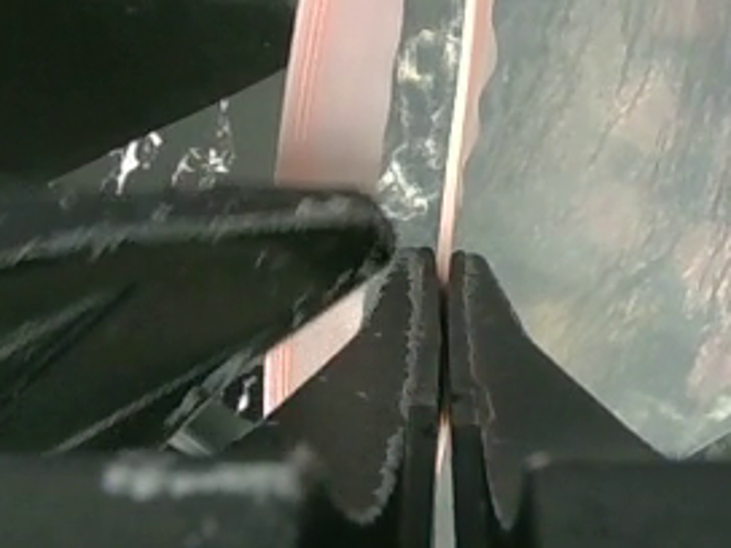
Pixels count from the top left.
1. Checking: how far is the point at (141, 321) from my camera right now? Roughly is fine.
That's 13 centimeters.
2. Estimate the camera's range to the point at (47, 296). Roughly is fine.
I'd estimate 12 centimeters.
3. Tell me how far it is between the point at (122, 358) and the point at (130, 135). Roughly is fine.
They're about 5 centimeters apart.
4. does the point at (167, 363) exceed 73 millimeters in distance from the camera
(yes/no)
yes
